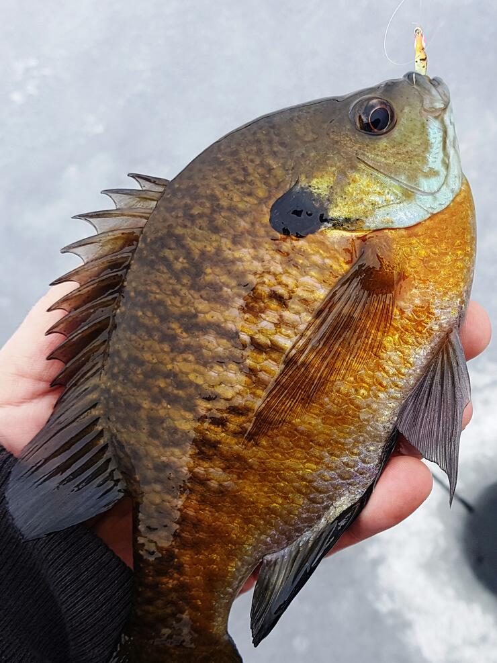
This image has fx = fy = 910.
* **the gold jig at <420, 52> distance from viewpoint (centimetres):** 27.6
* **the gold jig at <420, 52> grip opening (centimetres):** 0.3
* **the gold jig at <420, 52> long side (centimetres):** 1.5
